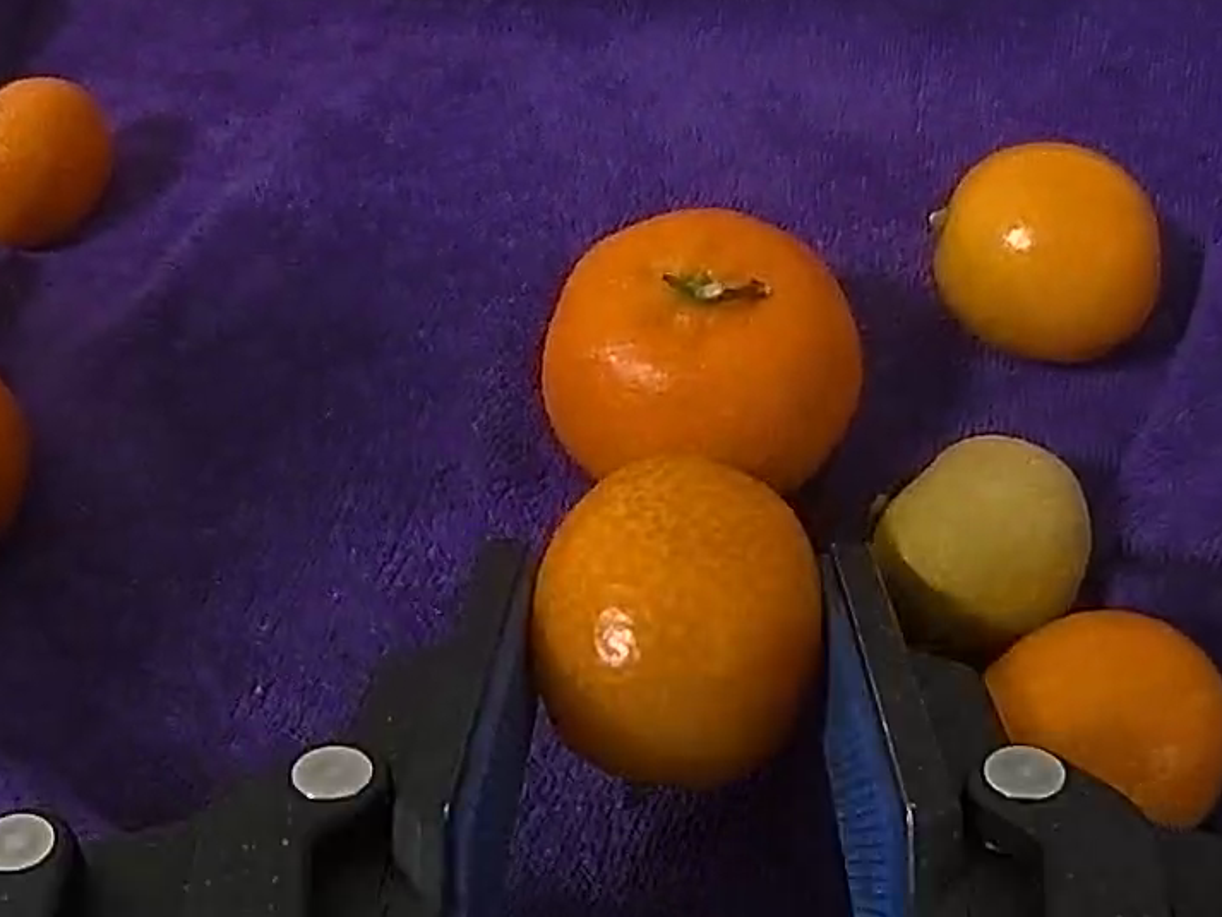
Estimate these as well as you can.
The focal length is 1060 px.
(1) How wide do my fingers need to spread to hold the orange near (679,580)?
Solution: approximately 0.029 m
